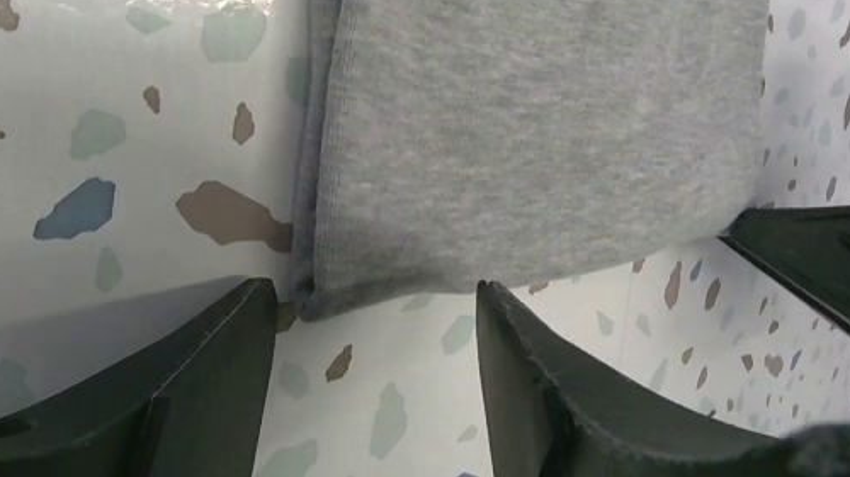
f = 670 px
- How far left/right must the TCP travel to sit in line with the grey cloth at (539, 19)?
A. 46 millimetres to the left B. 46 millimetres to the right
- B
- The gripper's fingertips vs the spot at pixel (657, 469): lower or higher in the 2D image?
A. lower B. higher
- B
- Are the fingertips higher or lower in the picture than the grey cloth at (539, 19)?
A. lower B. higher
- A
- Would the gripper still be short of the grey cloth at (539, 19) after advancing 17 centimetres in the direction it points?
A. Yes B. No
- B
